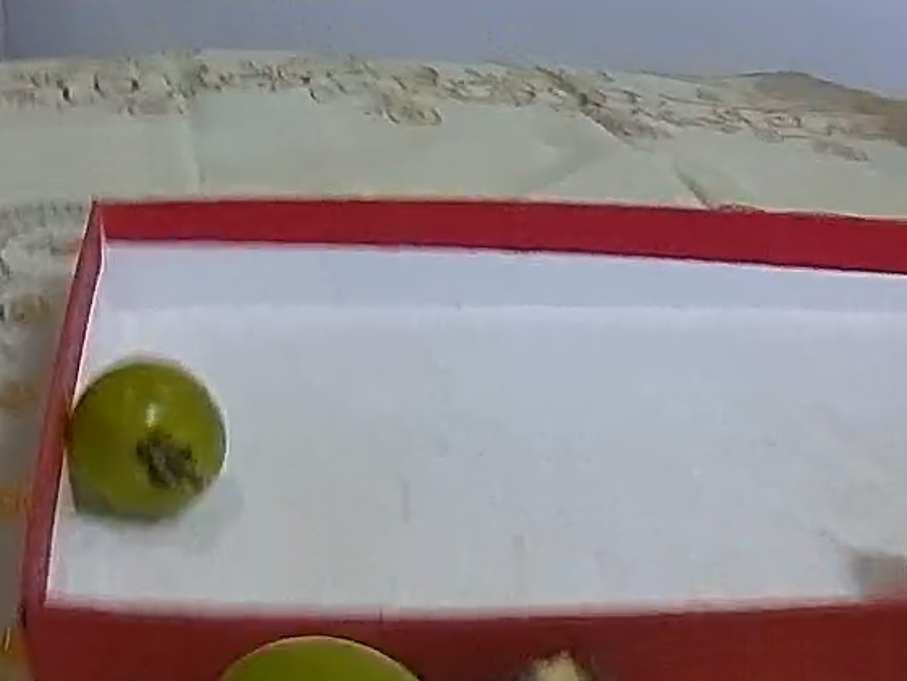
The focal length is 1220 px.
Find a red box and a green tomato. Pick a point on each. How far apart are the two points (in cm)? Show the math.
Red box: pixel (487, 414), depth ≈ 31.7 cm
Green tomato: pixel (146, 429), depth ≈ 25.3 cm
Gap in the image plane ≈ 8.1 cm
Depth gap = 31.7 − 25.3 = 6.4 cm
Straight-line distance = √(gap in the image plane² + depth gap²) = √(8.1² + 6.4²) = 10.3 cm
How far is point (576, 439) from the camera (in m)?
0.309
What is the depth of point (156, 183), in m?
0.456
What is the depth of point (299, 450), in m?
0.297
